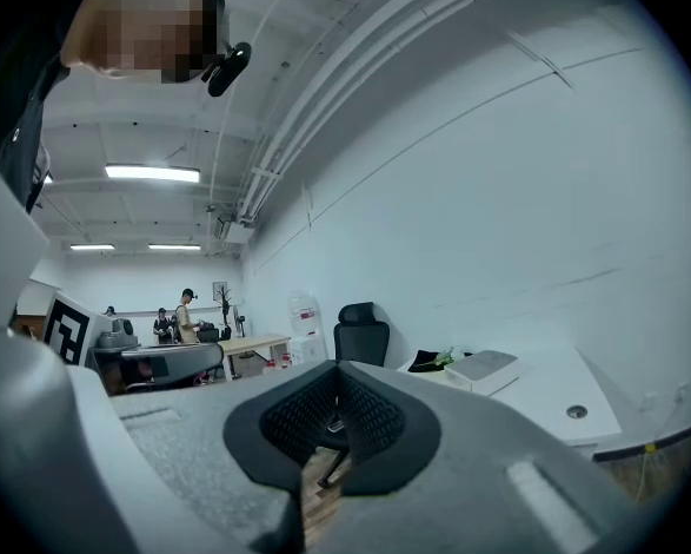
From the point at x=353, y=334 to the box seen at x=482, y=368 it is 96 centimetres.
Looking through the camera, the point at x=353, y=334 is about 137 centimetres away.
Seen from the camera, the box seen at x=482, y=368 lies at a depth of 54 centimetres.
From the viewpoint of this photo, the point at x=464, y=189 is 84 centimetres away.
Ranking the point at x=347, y=257 and the point at x=429, y=140 by depth, the farther comes out as the point at x=347, y=257.
As the crow flies, the point at x=403, y=325 to the point at x=464, y=189 is 93 centimetres.
